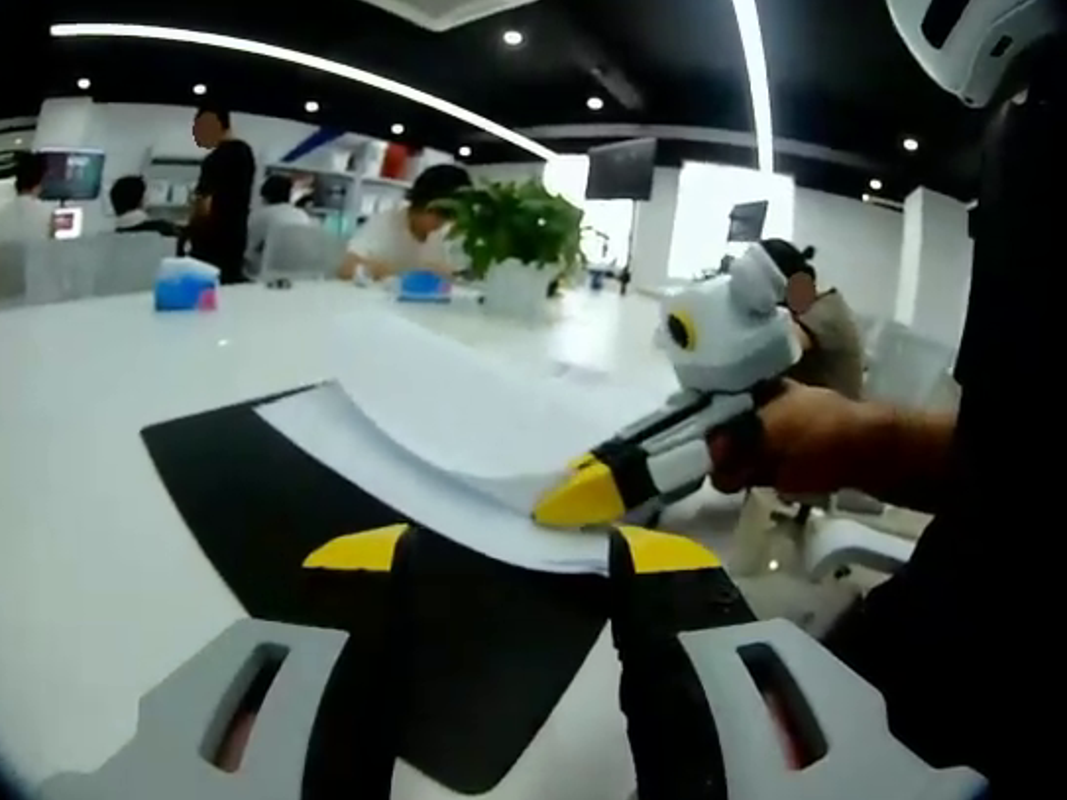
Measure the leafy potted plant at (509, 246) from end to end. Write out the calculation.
Actual size: about 26.0 cm
Opposite edges: (470, 267), (581, 210)
Size in the image = sqrt((581 - 470)^2 + (267 - 210)^2) = 125 px
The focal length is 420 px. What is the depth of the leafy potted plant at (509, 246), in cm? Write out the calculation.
Distance = focal length * actual size / size in the image = 420 * 26.0 / 125 = 87.4 cm
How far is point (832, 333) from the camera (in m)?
0.875
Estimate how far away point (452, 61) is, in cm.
363.9
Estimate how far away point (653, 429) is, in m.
0.239
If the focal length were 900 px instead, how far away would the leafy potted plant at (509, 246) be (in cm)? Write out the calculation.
Distance = focal length * actual size / size in the image = 900 * 26.0 / 125 = 187.2 cm
